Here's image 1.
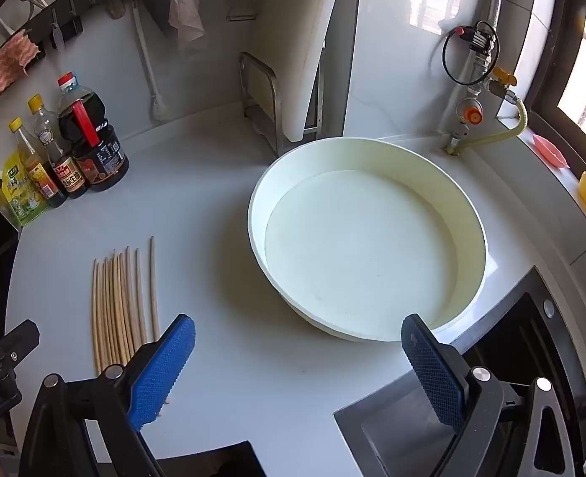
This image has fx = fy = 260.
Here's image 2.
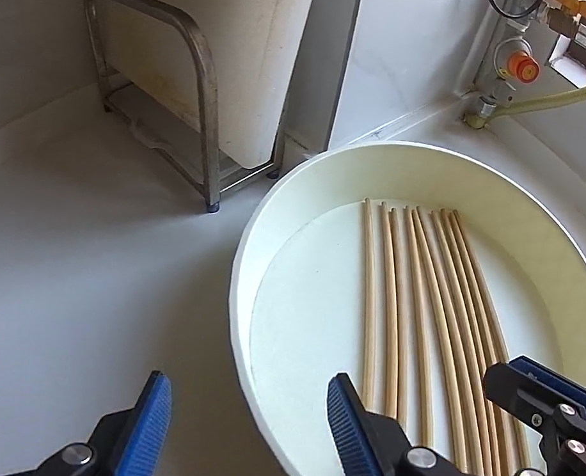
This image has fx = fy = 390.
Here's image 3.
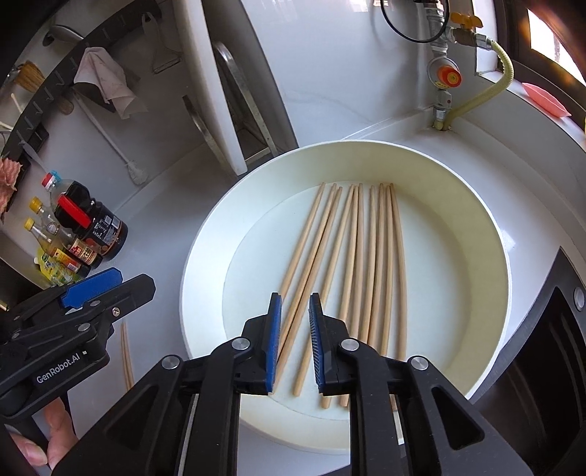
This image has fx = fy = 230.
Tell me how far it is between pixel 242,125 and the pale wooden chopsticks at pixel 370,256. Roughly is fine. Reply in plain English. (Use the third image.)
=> Around 40 centimetres, point to point.
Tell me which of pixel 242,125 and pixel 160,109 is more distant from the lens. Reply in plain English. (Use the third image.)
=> Pixel 242,125 is the more distant one.
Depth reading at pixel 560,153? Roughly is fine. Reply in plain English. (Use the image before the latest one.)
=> 43 centimetres.
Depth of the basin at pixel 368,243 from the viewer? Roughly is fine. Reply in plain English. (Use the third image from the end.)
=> About 32 centimetres.
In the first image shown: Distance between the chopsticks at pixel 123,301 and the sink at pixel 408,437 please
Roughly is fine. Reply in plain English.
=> They're about 40 centimetres apart.
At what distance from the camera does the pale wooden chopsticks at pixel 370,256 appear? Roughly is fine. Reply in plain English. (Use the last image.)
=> I'd estimate 21 centimetres.
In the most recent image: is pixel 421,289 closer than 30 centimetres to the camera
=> yes
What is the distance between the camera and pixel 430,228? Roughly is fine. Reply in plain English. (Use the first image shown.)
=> It's 33 centimetres away.
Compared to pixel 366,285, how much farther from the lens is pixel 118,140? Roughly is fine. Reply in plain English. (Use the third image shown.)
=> I'd say 13 centimetres.
